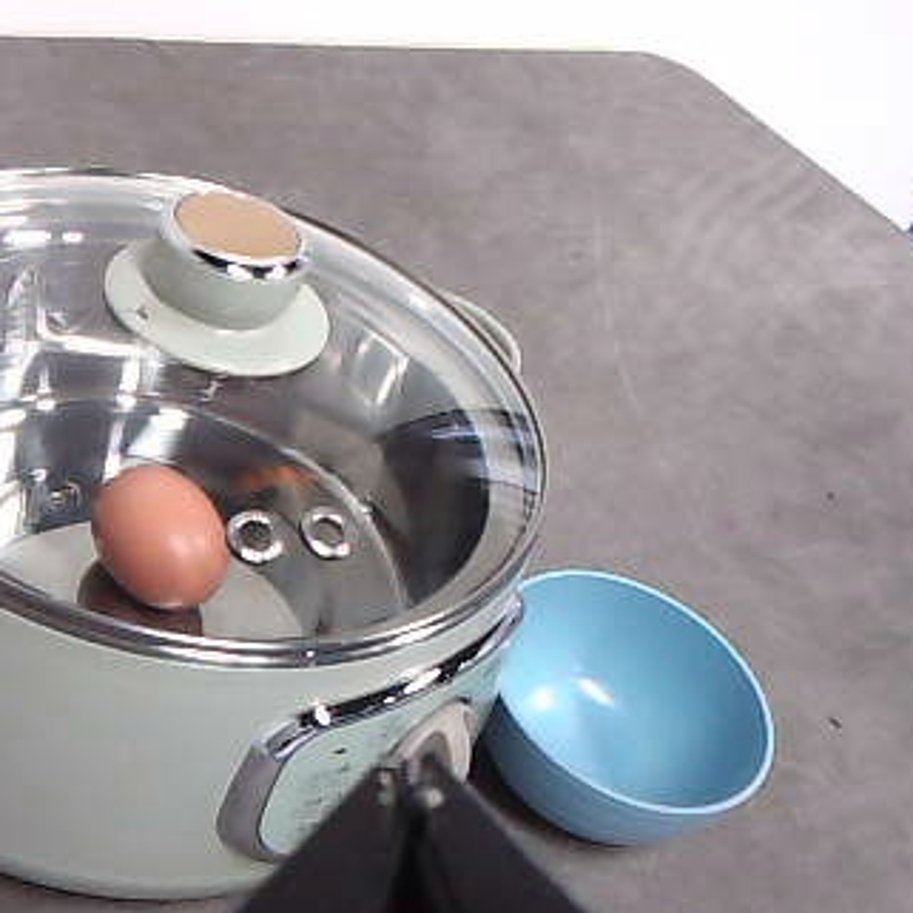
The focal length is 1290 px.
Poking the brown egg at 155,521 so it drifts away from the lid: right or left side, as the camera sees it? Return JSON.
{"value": "left"}

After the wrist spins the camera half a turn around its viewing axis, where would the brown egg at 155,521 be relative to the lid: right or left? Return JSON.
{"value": "left"}

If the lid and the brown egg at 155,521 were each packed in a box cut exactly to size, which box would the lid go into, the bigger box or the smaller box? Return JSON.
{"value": "the bigger box"}

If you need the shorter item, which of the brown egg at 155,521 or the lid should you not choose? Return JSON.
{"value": "the lid"}

